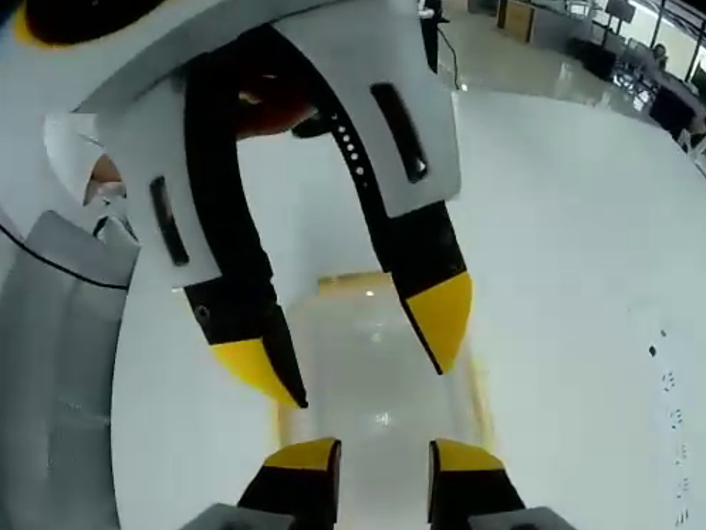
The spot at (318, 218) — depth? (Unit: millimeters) 313mm.
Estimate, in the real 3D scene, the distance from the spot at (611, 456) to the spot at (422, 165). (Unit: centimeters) 27.6cm.
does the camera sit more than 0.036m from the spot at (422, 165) Yes.
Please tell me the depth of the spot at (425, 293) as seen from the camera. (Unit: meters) 0.084m.
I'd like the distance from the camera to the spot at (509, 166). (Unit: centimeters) 32.7cm.
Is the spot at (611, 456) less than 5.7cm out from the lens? No.
